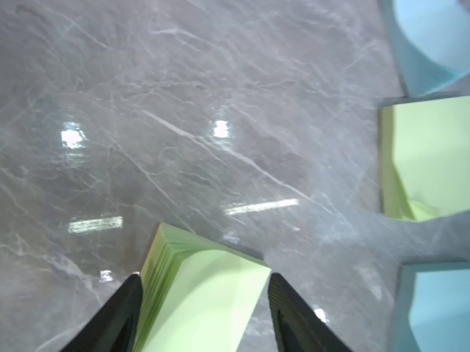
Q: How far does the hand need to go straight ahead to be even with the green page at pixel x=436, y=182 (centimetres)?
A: Approximately 6.0 centimetres.
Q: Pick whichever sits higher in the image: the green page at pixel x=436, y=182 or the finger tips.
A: The green page at pixel x=436, y=182.
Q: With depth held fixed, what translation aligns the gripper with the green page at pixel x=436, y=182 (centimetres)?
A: 16.5 centimetres right, then 1.9 centimetres up.
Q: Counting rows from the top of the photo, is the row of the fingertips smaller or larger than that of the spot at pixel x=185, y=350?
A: Smaller.
